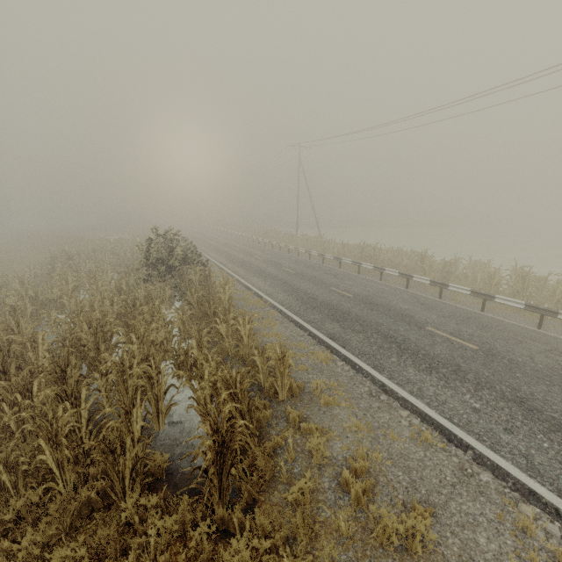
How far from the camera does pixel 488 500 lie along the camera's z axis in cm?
450

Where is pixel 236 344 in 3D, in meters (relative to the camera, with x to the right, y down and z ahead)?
(-1.52, 2.19, 9.66)

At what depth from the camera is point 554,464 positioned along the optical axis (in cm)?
488

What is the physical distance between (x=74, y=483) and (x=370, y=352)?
295 inches

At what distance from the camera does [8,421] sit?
4.56 m

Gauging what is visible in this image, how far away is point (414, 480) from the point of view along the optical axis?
15.8ft

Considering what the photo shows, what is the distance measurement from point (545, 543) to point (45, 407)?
8.05 metres

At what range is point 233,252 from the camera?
90.1ft

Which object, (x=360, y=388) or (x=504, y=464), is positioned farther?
(x=360, y=388)

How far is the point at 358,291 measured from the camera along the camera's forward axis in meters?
14.5

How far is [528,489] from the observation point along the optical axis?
14.9 ft

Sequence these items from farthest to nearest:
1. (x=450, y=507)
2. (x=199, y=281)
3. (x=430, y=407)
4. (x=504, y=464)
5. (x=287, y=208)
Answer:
(x=287, y=208) > (x=199, y=281) > (x=430, y=407) > (x=504, y=464) > (x=450, y=507)

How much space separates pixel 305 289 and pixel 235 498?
36.0 feet

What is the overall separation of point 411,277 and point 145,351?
13313mm

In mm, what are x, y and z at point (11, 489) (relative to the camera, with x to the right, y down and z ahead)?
(-4179, 3238, 4363)

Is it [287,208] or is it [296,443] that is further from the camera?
[287,208]

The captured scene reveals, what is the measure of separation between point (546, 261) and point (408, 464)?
32785 millimetres

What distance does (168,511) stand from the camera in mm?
4559

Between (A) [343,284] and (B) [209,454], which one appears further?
(A) [343,284]

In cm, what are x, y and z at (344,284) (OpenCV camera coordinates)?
(362, 17, 1600)

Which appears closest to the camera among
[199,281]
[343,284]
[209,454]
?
[209,454]
